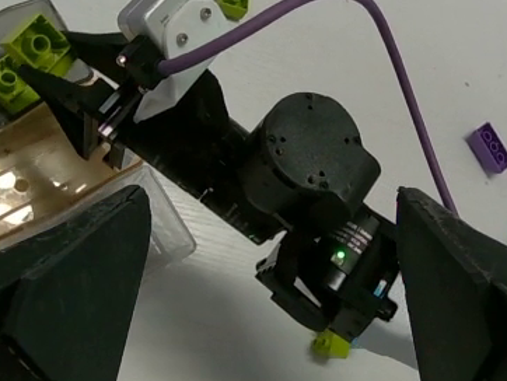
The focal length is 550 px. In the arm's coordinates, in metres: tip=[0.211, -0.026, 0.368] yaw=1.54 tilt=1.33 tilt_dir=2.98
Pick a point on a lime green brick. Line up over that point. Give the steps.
Lime green brick: pixel (38, 46)
Where the gripper would land: (69, 312)
Offset right in the picture ≈ -0.063 m
Offset up in the picture ≈ 0.165 m
Picture right, in the arm's axes = (cos(yaw), sin(yaw)) = (cos(1.54), sin(1.54)) = (0.031, 1.000)
Picture up, in the arm's axes = (-sin(yaw), cos(yaw)) = (-1.000, 0.031)
Move = offset right × picture right + offset up × picture up = -0.063 × (0.031, 1.000) + 0.165 × (-1.000, 0.031) = (-0.167, -0.058) m
Target = tip + move = (0.211, -0.026) + (-0.167, -0.058) = (0.044, -0.084) m
Length of the move = √((-0.167)² + (-0.058)²) = 0.177 m
Lined up before the move (within 0.02 m)? 0.177 ≥ 0.02, so no
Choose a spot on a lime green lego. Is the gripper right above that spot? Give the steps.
Lime green lego: pixel (327, 345)
Where the gripper would land: (69, 312)
Offset right in the picture ≈ 0.226 m
Offset up in the picture ≈ -0.018 m
Picture right, in the arm's axes = (cos(yaw), sin(yaw)) = (cos(1.54), sin(1.54)) = (0.031, 1.000)
Picture up, in the arm's axes = (-sin(yaw), cos(yaw)) = (-1.000, 0.031)
Move = offset right × picture right + offset up × picture up = 0.226 × (0.031, 1.000) + (-0.018) × (-1.000, 0.031) = (0.025, 0.225) m
Target = tip + move = (0.211, -0.026) + (0.025, 0.225) = (0.236, 0.199) m
Length of the move = √(0.025² + 0.225²) = 0.226 m
Lined up (within 0.02 m)? 0.226 ≥ 0.02, so no
